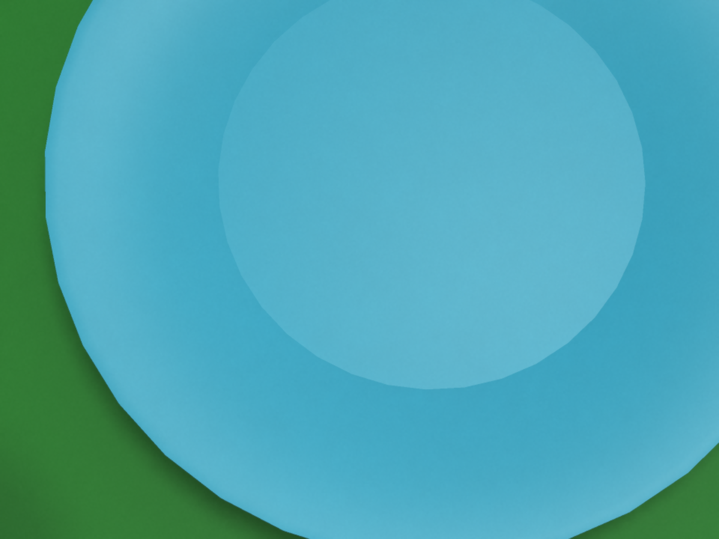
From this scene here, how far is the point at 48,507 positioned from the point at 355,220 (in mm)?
101

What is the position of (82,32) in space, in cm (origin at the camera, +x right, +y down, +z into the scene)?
(-6.7, -5.7, 34.2)

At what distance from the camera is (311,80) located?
1.157 ft

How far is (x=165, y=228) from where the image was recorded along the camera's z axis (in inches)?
13.38

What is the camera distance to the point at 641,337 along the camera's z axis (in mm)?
334

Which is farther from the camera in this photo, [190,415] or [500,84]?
[500,84]

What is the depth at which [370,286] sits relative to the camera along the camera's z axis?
0.34 meters

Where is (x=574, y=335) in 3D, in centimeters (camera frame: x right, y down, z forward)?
(5.2, 1.6, 34.0)

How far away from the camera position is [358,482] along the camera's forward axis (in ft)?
1.06

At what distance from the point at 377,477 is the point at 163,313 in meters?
0.06

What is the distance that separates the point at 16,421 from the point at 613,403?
0.468 ft

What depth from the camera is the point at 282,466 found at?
1.065ft

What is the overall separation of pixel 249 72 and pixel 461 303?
0.08 meters

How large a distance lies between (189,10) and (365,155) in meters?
0.06

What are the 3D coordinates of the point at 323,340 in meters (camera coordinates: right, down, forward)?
(-0.009, 0.017, 0.340)

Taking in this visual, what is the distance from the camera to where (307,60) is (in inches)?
13.92

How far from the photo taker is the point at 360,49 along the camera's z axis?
0.35m

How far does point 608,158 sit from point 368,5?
0.234 ft

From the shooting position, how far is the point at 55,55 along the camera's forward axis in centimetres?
35.9
